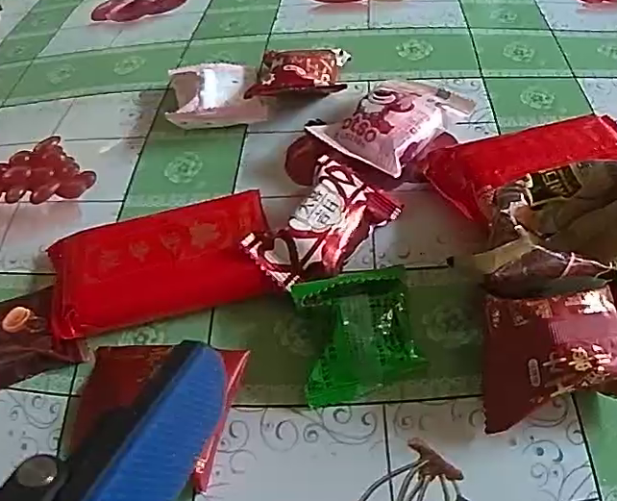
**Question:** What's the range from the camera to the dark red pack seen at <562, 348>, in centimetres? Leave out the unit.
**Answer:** 17.6

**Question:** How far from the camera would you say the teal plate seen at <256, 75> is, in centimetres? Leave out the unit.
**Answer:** no teal plate in this image

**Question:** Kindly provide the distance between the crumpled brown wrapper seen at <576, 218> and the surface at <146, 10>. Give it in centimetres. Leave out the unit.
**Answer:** 37.8

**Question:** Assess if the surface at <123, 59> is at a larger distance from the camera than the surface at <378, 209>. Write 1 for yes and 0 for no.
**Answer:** 1

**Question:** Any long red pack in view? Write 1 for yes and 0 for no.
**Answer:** 1

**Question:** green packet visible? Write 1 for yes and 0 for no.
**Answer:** 1

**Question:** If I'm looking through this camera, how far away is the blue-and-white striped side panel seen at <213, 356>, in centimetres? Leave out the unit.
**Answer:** no blue-and-white striped side panel visible

